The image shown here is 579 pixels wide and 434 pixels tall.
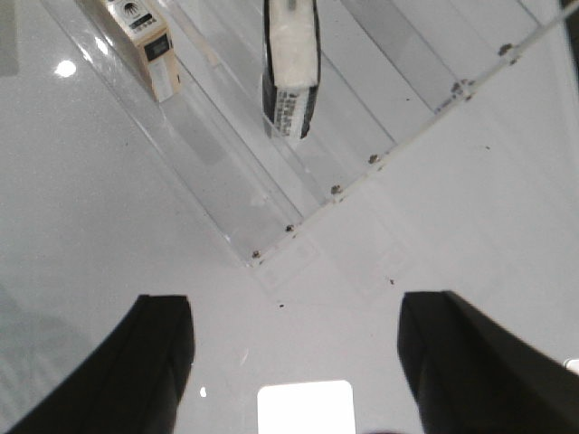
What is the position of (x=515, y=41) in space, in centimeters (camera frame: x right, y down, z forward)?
(20.8, -15.0, 40.8)

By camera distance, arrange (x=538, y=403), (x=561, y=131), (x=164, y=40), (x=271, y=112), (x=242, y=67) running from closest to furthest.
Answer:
1. (x=538, y=403)
2. (x=271, y=112)
3. (x=164, y=40)
4. (x=242, y=67)
5. (x=561, y=131)

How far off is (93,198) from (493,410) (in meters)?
0.313

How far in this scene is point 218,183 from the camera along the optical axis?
1.131ft

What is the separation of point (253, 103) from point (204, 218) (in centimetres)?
10.2

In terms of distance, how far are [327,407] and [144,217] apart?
194 millimetres

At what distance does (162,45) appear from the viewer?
276mm

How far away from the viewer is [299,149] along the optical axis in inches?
14.15

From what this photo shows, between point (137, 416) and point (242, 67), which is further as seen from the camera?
point (242, 67)

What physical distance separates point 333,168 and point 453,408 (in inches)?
11.49

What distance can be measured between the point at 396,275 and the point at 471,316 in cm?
26.3

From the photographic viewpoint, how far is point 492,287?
36.2cm

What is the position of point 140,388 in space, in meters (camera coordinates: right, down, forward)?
(-0.026, 0.032, 0.079)

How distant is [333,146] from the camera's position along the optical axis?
36.4 cm

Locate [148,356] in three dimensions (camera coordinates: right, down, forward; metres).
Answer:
(-0.027, 0.029, 0.088)

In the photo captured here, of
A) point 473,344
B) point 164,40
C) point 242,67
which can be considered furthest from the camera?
point 242,67

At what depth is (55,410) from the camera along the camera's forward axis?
0.074 meters

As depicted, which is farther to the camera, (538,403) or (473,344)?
(473,344)

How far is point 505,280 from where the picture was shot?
36.5cm

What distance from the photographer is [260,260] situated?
33.9cm

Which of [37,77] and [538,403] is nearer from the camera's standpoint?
[538,403]

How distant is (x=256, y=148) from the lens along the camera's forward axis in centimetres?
35.4

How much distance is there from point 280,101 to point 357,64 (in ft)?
0.615
